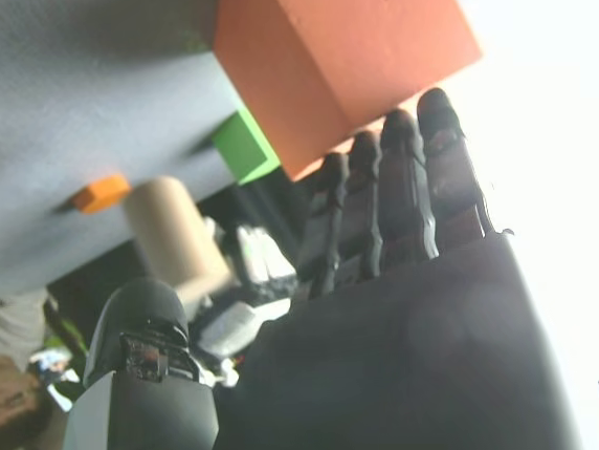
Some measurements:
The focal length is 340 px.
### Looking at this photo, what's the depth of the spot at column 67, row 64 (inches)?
I'd estimate 7.0 in.

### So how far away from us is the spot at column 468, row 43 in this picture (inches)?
The camera is 7.0 in from the spot at column 468, row 43.

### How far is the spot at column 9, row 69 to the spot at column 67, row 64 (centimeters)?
Looks like 2.4 cm.

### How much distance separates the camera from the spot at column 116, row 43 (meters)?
It's 0.182 m away.

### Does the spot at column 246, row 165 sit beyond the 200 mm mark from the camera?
Yes.

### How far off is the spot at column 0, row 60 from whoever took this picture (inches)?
Close to 6.0 in.

